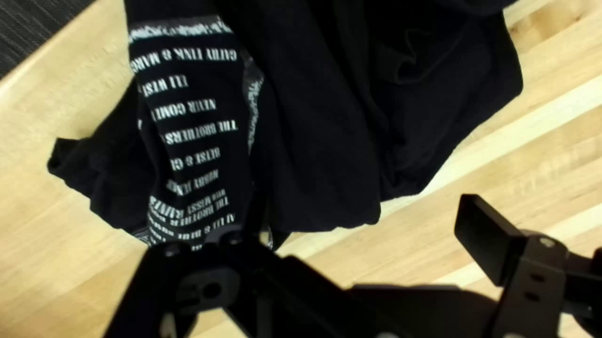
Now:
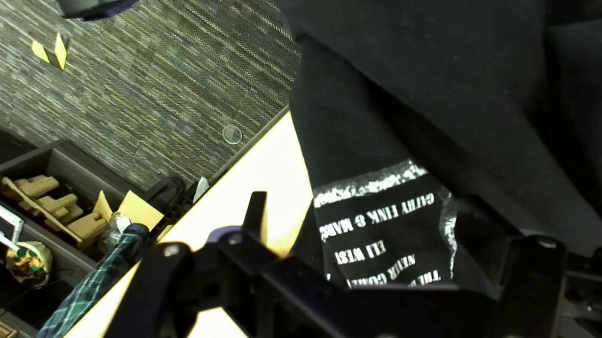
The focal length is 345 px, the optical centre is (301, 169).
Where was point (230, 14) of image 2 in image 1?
out of view
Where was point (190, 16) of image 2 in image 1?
out of view
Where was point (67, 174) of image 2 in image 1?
out of view
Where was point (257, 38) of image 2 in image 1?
out of view
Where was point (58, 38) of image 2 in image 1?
out of view
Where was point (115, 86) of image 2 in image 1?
out of view
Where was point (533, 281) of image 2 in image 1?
on the gripper
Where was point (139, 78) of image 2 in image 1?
out of view
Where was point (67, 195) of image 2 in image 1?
out of view
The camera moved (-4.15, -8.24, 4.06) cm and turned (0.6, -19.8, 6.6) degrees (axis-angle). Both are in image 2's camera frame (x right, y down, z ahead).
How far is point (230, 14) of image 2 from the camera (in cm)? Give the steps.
In image 1: out of view, so can't triangulate
Depth by eye ≈ 118.9 cm
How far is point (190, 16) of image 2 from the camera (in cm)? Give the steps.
In image 1: out of view, so can't triangulate
Depth by eye ≈ 122.1 cm
